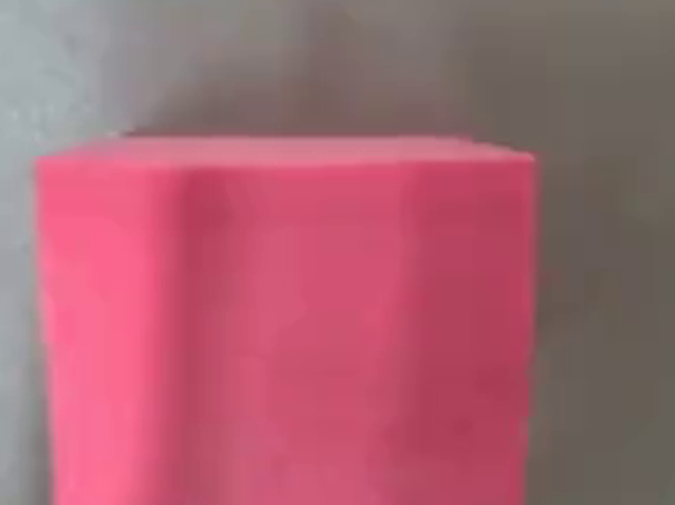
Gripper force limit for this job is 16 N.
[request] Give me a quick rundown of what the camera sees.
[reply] A pink block-like object fills much of the frame, with its front face and a thin strip of its top showing. It runs off the bottom of the image. The background is a plain grey surface, lighter on the left and darker on the right.
[request] Give me the range from the camera to the spot at pixel (233, 368). Use mm.
[reply] Depth: 112 mm.
[request] Checking: how far is the red cube at (285, 373) from my camera right now? Use mm.
[reply] Depth: 113 mm.
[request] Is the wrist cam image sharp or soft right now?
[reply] It's soft and a bit blurry, with little fine detail visible.
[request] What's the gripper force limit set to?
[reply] It's set to 16 N.
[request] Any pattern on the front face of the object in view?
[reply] No clear printed pattern, just soft vertical bands of lighter and darker shading.
